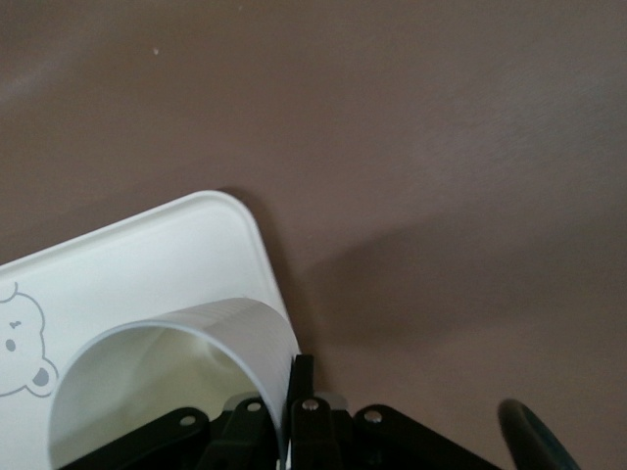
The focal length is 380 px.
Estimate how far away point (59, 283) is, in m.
0.276
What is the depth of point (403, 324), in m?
0.243
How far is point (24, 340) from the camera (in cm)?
28.5
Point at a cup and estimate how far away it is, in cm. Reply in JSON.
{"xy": [197, 356], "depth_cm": 19.3}
